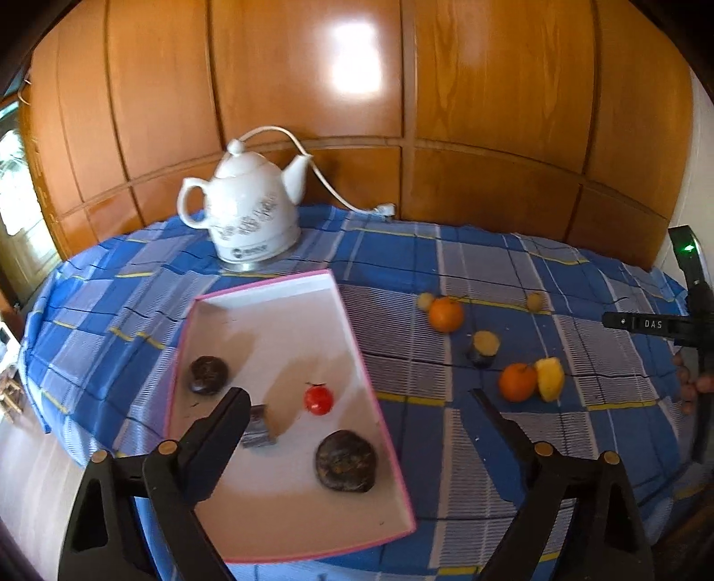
| nearest pick (point [481, 97], point [125, 256]) | point [481, 97] |
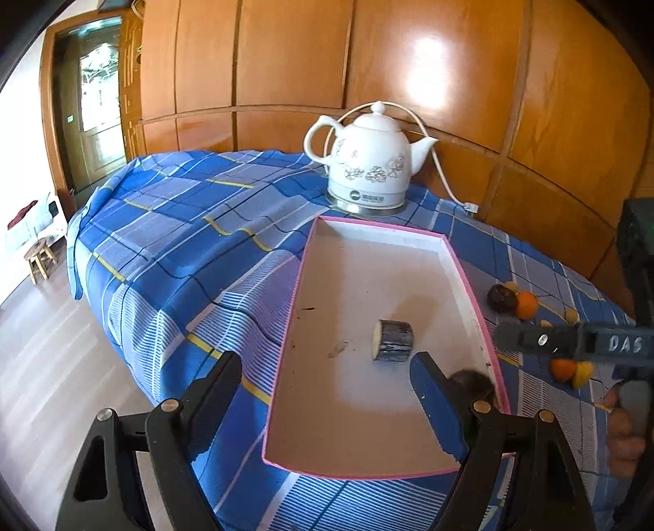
| nearest pick (point [112, 306], point [364, 99]) | point [112, 306] |
